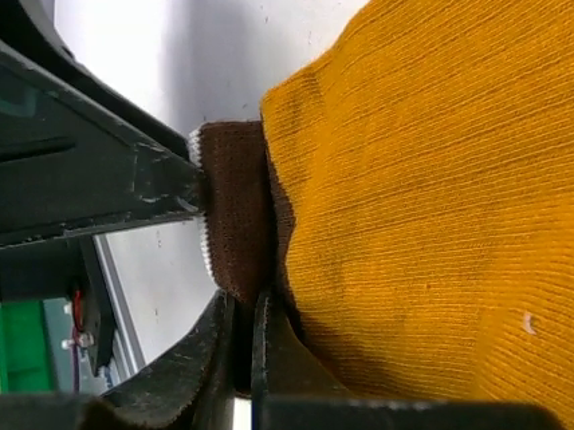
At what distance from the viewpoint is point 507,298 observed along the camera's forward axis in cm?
8.4

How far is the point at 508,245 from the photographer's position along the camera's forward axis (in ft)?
0.280

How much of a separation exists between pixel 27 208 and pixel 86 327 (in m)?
0.294

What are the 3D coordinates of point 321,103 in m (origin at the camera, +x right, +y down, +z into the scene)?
(0.008, -0.026, 0.126)

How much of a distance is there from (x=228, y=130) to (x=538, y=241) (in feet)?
0.276

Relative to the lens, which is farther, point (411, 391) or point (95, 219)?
point (95, 219)

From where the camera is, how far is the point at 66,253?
0.404 meters

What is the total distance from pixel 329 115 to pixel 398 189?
2.9 cm

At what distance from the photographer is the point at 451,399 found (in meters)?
0.093

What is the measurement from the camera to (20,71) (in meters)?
0.131

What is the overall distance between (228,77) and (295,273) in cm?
8.6

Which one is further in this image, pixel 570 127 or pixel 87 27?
pixel 87 27

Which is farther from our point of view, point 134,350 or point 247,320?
point 134,350

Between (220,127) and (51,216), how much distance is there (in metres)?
0.050

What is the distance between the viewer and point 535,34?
0.263ft

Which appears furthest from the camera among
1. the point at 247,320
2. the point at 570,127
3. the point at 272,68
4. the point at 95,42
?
the point at 95,42

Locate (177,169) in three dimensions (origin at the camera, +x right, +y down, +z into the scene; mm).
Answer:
(-28, -12, 136)

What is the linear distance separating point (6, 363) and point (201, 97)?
62.8 cm

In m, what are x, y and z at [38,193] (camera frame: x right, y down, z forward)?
(-0.065, -0.006, 0.136)

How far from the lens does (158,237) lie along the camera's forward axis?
26.0 centimetres

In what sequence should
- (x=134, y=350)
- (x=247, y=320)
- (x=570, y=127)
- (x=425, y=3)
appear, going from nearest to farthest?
(x=570, y=127) → (x=425, y=3) → (x=247, y=320) → (x=134, y=350)

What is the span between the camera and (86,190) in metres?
0.136

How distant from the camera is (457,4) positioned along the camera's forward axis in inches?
3.61
